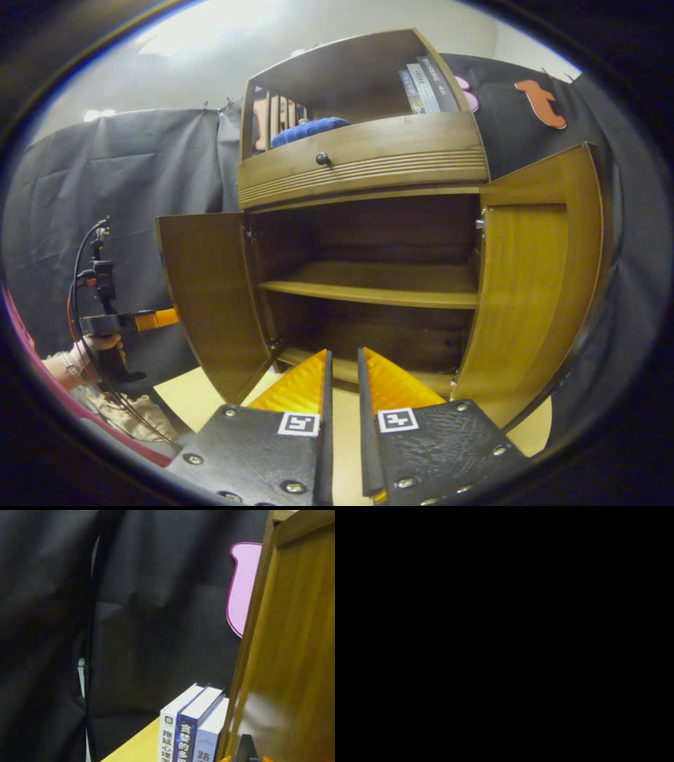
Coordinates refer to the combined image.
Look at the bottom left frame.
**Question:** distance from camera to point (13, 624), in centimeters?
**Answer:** Around 49.1 centimeters.

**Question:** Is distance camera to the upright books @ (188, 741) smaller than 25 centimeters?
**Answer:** no

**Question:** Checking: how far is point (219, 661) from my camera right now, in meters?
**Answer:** Looks like 0.744 meters.

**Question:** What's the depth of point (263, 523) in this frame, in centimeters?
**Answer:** 63.5 centimeters or so.

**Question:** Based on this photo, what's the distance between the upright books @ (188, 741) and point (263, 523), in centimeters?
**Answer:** Close to 60.3 centimeters.

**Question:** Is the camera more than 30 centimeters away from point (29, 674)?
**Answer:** yes

